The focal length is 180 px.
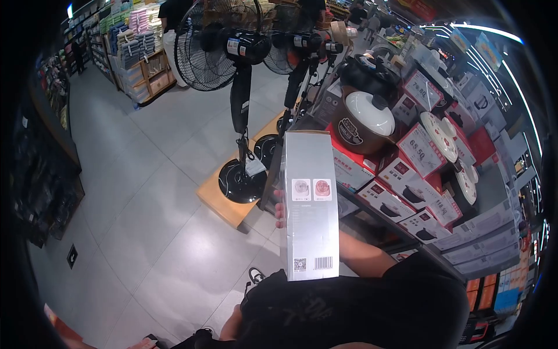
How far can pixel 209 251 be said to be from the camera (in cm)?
117.3

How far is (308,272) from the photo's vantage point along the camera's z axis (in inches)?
8.33

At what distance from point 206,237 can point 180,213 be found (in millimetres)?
274

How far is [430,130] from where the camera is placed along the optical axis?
37.7cm

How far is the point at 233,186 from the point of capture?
141.0 centimetres

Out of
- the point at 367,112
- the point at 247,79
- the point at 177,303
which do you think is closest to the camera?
the point at 367,112

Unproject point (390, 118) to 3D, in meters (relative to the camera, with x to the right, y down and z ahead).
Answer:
(0.358, -0.197, 0.495)

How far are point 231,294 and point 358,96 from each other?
139.4 cm

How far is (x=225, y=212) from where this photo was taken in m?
1.17

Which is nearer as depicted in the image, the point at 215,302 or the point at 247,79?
the point at 247,79

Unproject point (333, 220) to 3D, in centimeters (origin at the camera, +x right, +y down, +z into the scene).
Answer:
(6.9, 5.9, 23.7)

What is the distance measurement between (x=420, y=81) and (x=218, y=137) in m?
1.79

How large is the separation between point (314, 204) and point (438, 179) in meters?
0.54

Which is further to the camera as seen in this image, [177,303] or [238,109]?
[177,303]

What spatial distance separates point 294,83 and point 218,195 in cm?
89.7

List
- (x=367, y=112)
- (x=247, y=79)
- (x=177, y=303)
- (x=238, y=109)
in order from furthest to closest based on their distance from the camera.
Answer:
(x=177, y=303) > (x=238, y=109) > (x=247, y=79) > (x=367, y=112)

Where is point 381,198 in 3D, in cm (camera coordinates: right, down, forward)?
(36.6, 7.8, 59.0)

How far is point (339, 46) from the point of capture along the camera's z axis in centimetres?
108.1

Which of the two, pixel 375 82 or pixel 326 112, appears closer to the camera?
pixel 375 82

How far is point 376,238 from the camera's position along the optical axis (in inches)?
38.75

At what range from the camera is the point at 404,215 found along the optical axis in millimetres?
572

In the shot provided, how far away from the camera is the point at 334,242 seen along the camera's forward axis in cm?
22.7

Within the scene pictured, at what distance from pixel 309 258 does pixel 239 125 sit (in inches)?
27.69
